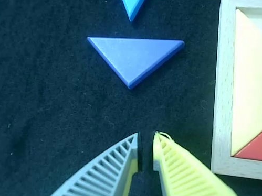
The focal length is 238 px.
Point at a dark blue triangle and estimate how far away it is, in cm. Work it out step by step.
Position in the image: (134, 57)
Endpoints: (134, 86), (135, 39)
Span in pixels = √((135 − 134)² + (86 − 39)²) = 47 px
Real span ≈ 3.1 cm
Distance = focal length × real span / span in pixels = 238 × 3.1 / 47 = 15.7 cm
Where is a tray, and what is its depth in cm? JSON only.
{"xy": [221, 85], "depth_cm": 15.0}
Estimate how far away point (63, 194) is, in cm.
8.6
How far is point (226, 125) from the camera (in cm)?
14.4
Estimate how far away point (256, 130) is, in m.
0.14
